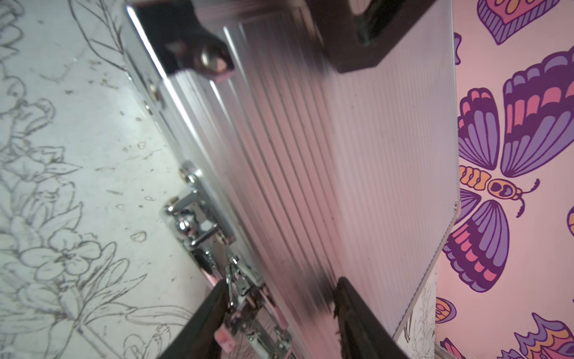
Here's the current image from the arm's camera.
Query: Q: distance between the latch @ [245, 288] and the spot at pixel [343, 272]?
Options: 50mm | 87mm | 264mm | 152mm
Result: 50mm
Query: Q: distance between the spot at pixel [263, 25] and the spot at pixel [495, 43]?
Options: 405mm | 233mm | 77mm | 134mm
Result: 405mm
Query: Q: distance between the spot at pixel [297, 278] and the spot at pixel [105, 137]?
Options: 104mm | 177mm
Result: 104mm
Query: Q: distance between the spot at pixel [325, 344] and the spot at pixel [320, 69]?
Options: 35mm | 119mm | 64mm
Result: 119mm
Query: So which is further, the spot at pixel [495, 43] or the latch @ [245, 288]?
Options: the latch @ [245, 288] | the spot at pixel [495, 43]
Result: the spot at pixel [495, 43]
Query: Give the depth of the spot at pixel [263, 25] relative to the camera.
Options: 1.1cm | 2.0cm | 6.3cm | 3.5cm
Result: 6.3cm
